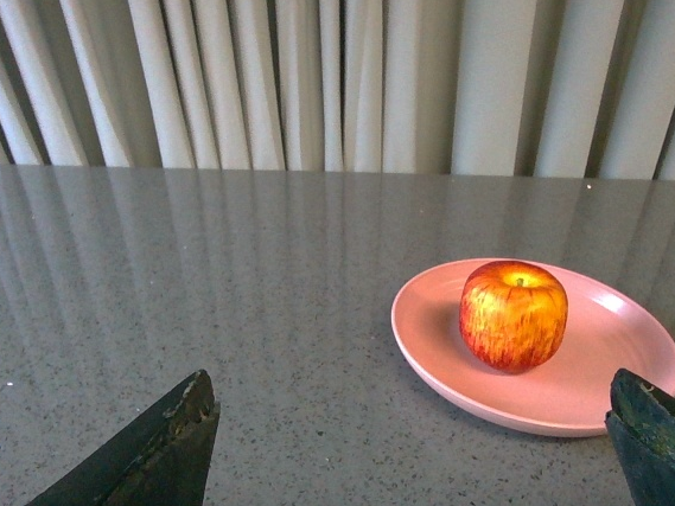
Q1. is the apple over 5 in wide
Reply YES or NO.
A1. NO

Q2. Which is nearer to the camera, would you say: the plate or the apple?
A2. apple

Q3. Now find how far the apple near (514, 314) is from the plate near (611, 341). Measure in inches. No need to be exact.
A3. 5

